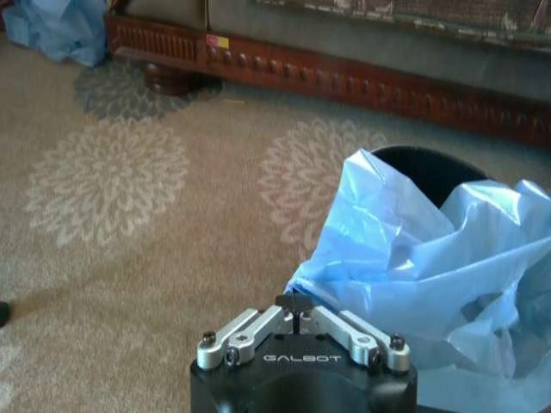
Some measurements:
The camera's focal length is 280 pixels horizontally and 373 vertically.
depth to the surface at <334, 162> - 72.7 centimetres.
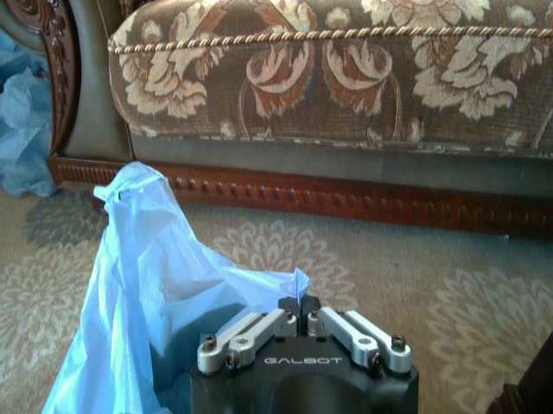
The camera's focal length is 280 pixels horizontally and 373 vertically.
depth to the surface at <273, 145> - 71.3 centimetres.
